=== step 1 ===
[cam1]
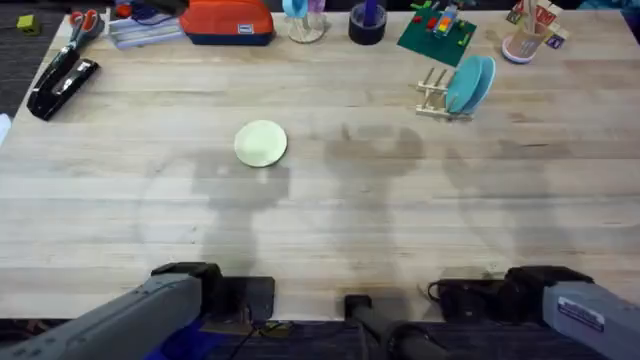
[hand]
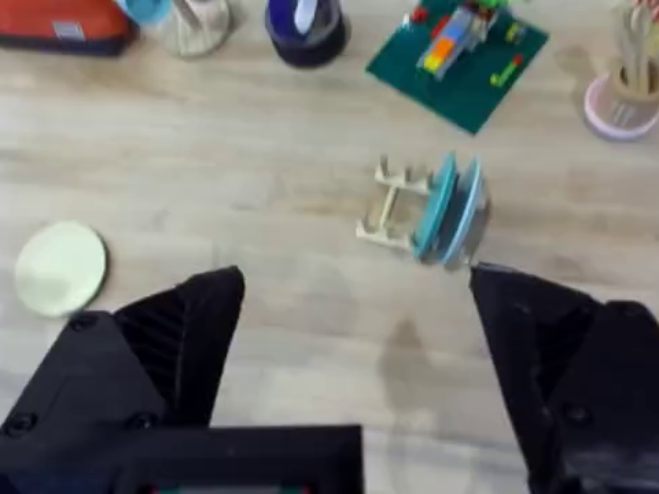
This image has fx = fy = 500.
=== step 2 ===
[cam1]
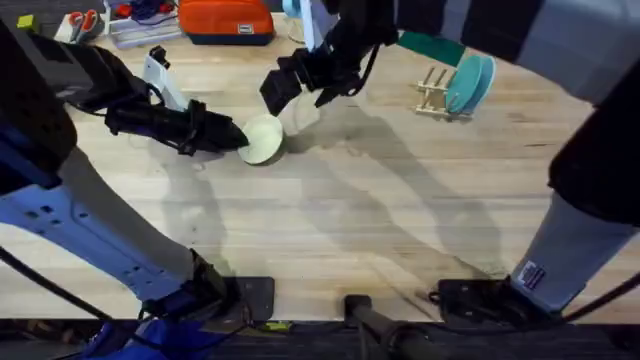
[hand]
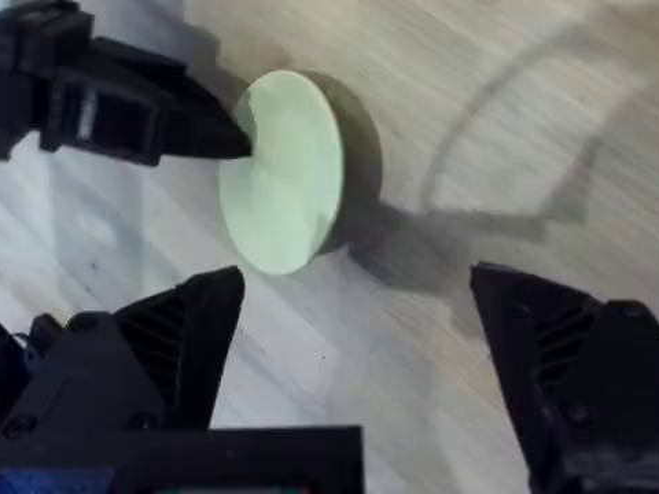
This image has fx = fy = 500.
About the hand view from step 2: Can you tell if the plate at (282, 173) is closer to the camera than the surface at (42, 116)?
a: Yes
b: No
b
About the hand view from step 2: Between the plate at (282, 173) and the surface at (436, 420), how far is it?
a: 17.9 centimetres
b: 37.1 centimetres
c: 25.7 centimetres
a
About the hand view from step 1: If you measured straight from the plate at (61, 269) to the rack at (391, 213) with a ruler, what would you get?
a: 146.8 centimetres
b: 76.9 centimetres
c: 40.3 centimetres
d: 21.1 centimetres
c
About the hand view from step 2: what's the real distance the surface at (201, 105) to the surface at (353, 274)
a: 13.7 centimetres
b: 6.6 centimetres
a
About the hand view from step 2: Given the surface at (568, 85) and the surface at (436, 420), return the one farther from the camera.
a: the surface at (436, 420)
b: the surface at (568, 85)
a
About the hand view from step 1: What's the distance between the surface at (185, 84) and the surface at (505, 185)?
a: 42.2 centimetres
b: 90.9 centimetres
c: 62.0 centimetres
a
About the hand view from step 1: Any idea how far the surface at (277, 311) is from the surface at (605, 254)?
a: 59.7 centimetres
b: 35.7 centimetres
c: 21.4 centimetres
b
